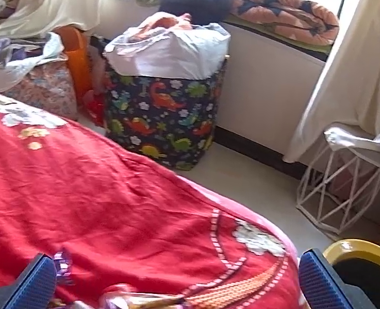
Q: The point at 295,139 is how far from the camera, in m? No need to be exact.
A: 1.31 metres
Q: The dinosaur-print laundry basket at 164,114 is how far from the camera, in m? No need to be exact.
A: 1.17 metres
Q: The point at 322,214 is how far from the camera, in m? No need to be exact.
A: 1.29 metres
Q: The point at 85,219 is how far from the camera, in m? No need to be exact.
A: 0.31 metres
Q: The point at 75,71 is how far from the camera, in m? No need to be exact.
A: 1.43 metres
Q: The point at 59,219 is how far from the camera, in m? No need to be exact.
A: 0.29 metres
